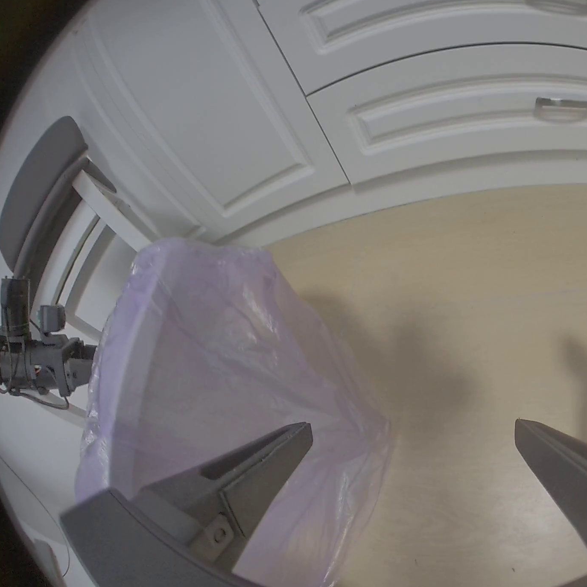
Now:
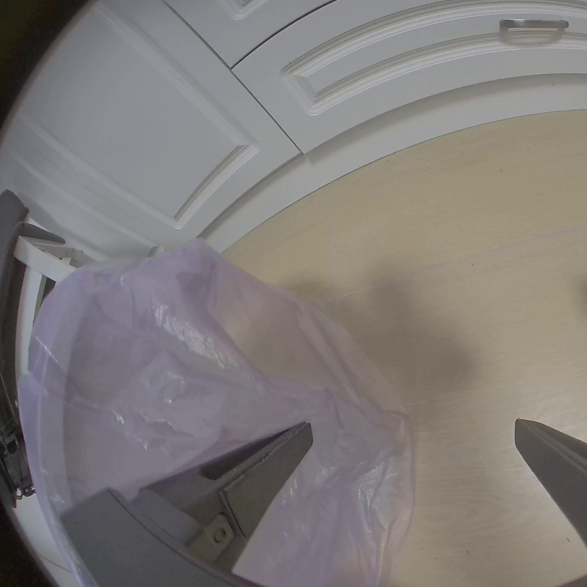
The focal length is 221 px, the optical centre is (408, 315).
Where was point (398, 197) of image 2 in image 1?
[423, 239]
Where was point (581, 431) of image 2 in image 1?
hidden
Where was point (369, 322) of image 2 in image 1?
[375, 339]
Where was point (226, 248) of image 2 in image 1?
[262, 245]
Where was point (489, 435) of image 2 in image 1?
[456, 454]
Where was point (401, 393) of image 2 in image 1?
[389, 404]
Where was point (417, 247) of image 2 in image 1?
[429, 285]
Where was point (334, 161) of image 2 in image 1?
[375, 195]
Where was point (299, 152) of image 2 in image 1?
[347, 182]
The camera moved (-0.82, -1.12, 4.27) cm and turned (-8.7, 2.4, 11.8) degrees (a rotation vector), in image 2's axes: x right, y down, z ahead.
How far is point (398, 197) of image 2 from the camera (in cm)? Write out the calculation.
In image 1: (423, 239)
Lens distortion: too large to triangulate
Depth by eye ≈ 30.6 cm
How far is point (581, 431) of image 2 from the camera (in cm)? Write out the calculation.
In image 1: hidden, so can't triangulate
Depth by eye ≈ 15.6 cm
